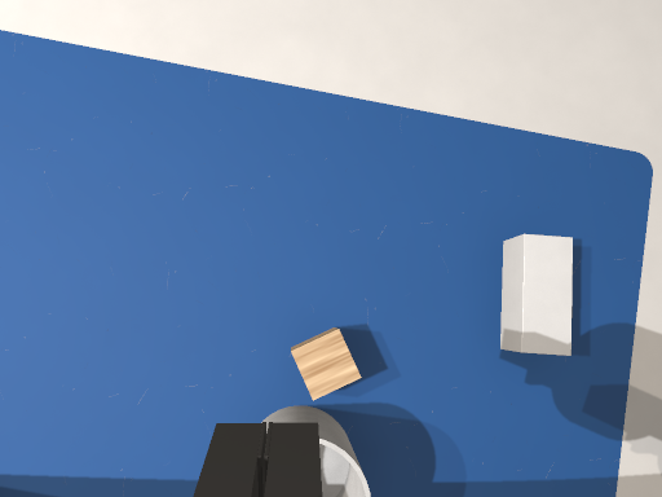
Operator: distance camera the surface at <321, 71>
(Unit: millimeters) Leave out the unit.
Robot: 394
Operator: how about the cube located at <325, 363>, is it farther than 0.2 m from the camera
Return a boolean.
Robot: True
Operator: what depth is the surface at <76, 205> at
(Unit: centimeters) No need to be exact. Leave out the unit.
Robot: 36
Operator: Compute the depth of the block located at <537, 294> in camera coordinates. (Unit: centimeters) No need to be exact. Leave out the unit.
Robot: 34
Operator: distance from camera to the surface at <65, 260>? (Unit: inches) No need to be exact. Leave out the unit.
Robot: 14
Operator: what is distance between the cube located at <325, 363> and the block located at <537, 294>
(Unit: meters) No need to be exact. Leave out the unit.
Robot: 0.17
